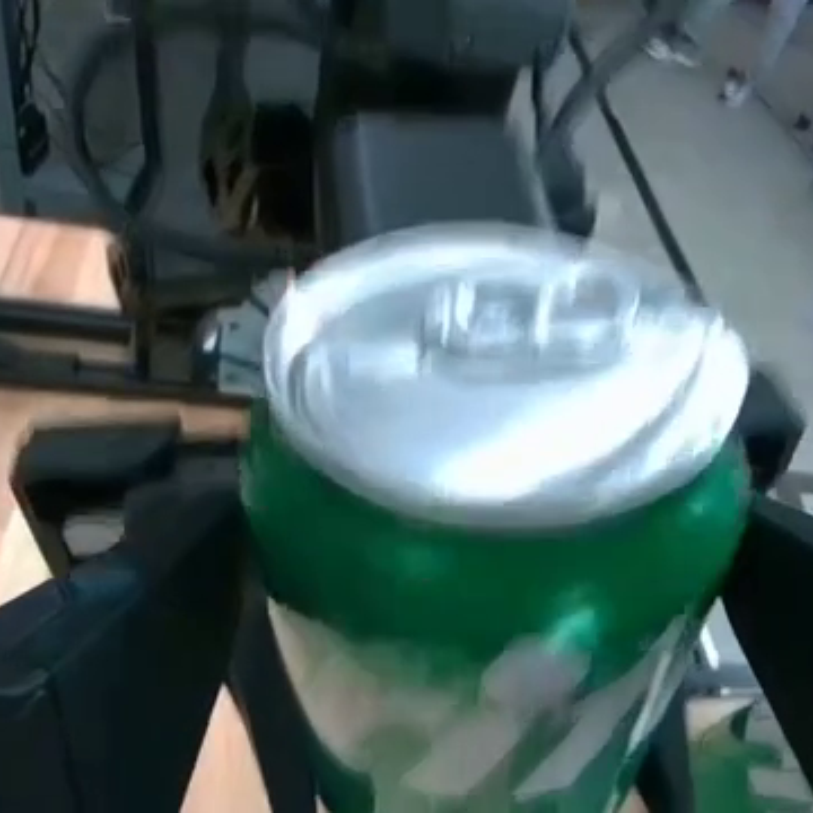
Q: what's the side-to-side gap from the fingers to the green can
(Unit: mm) Return JSON. Count right as positive.
A: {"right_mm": -4}
Q: in gripper-cam coordinates, is the green can an up move or a down move? Return JSON.
A: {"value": "up"}
Q: How far away from the viewer does the green can sit (mm)? Return JSON.
A: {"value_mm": 74}
